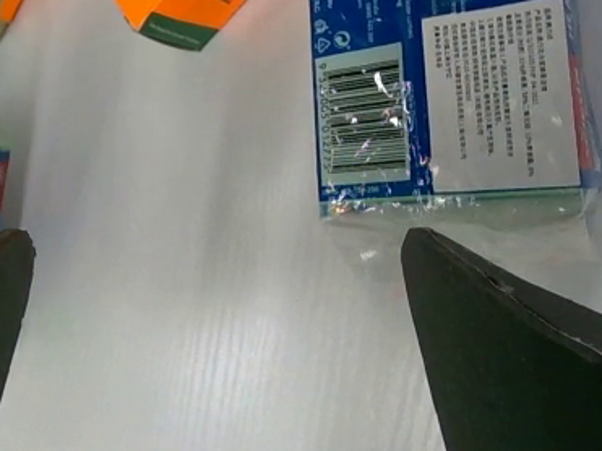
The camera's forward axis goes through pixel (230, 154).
Input: What move, in m along the camera axes (x right, y down, z forward), would bring the gripper's fingertips exactly to the blue-white label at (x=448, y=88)?
Output: (0.064, -0.038, 0.026)
